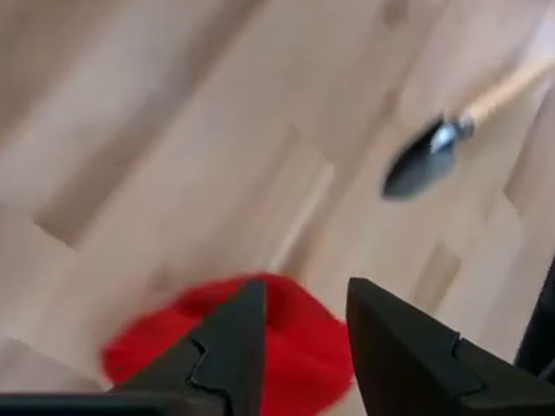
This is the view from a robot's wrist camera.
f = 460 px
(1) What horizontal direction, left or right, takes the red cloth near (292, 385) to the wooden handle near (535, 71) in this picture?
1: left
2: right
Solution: 2
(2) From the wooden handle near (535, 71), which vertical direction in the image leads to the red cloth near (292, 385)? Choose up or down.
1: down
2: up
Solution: 1
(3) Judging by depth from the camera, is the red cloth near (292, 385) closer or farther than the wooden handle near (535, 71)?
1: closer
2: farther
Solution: 1
